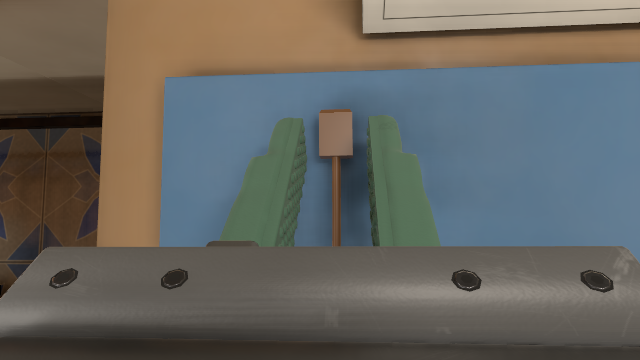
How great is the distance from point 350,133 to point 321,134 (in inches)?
0.48

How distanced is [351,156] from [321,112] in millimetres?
23

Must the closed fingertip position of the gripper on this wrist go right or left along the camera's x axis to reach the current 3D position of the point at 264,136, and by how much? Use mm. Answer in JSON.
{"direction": "left", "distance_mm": 31}

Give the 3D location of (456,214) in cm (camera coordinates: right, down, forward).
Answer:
(5.8, 1.5, 17.7)

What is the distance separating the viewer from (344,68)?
200 mm

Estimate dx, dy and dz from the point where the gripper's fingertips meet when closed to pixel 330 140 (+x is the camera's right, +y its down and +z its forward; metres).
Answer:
(-0.002, -0.001, 0.013)

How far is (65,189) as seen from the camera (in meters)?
1.113

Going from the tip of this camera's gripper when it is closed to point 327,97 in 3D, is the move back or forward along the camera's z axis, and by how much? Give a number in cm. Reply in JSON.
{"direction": "forward", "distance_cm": 2.4}

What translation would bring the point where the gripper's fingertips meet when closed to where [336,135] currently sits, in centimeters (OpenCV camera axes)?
(0.1, -0.3, 1.3)

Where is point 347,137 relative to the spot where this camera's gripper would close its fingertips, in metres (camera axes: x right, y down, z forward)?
(0.005, -0.002, 0.012)

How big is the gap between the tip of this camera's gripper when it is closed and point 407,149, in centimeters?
3.7

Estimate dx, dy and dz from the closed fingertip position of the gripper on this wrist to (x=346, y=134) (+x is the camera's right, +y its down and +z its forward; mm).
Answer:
(5, -3, 12)

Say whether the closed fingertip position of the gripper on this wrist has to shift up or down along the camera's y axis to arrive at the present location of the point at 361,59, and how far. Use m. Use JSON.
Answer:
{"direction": "up", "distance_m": 0.042}

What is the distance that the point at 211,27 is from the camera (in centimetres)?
20.7

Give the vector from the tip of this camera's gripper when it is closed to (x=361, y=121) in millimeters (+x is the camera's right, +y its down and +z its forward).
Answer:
(12, -10, 21)

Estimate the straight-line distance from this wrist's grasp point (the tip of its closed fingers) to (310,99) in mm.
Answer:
33

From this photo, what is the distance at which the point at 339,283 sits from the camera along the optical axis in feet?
0.232

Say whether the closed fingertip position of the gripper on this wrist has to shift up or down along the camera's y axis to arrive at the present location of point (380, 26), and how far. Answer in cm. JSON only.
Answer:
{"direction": "up", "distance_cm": 5.5}

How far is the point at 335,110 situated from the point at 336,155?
0.77 inches
